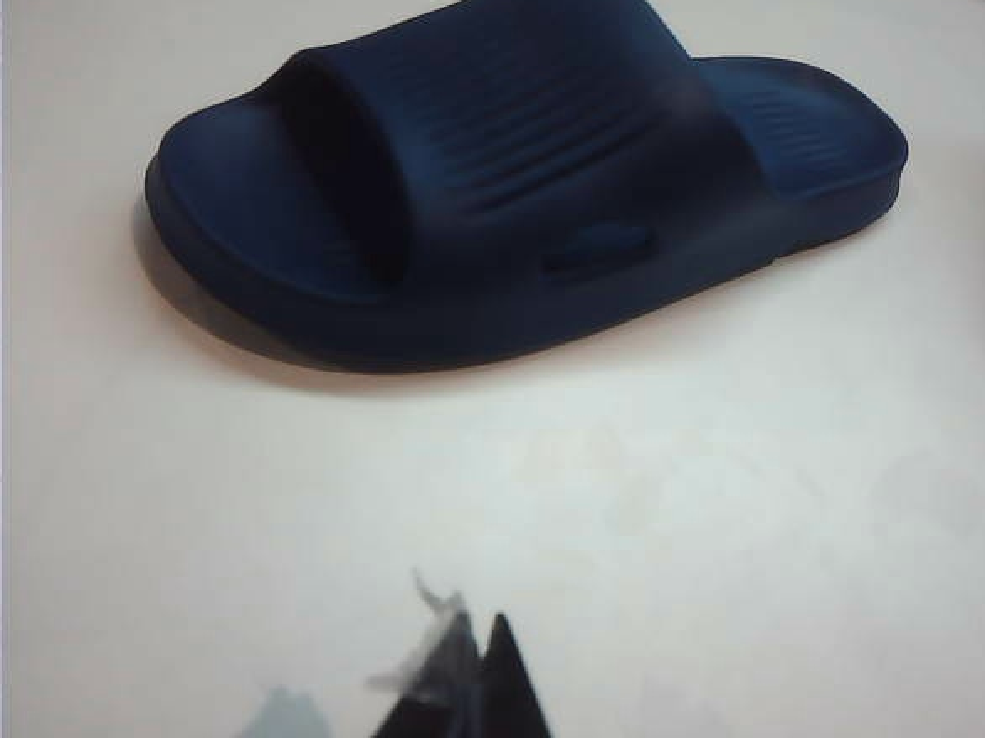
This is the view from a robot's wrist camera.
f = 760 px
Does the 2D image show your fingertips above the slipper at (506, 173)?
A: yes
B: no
B
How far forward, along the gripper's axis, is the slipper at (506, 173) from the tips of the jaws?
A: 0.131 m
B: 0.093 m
A
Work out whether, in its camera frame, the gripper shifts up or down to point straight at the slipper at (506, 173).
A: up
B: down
A
